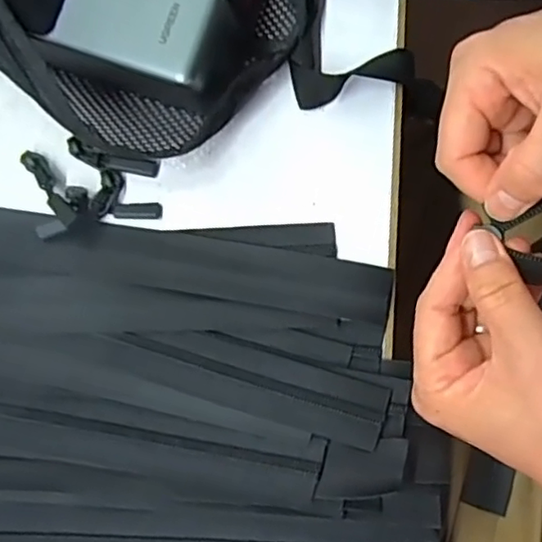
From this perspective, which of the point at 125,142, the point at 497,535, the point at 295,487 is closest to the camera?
the point at 295,487

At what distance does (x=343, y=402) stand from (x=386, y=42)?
20.0 centimetres

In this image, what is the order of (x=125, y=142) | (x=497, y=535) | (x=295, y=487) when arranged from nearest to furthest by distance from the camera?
(x=295, y=487)
(x=125, y=142)
(x=497, y=535)

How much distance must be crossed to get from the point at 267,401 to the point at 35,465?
0.117m

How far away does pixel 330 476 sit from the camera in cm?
29.2

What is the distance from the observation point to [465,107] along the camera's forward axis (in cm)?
24.8

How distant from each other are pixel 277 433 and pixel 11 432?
0.132 m

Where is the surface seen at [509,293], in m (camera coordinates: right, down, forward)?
(0.096, 0.009, 0.239)

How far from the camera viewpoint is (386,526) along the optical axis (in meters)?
0.296

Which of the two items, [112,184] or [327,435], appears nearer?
[327,435]

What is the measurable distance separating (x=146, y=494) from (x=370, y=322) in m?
0.139

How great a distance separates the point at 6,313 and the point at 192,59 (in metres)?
0.162

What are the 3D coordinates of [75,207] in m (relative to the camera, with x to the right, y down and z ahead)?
(-0.101, -0.033, 0.347)

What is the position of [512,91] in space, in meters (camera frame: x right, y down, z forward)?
(0.098, -0.073, 0.242)

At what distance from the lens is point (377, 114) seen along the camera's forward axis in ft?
1.106

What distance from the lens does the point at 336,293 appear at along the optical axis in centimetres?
32.0

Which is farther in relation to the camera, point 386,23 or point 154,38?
point 386,23

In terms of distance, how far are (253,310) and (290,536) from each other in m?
0.112

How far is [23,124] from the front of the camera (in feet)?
1.215

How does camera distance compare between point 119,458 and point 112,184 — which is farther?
point 112,184

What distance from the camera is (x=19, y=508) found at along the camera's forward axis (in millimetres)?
327

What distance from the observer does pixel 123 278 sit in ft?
1.114

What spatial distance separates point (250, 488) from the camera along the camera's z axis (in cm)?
30.4
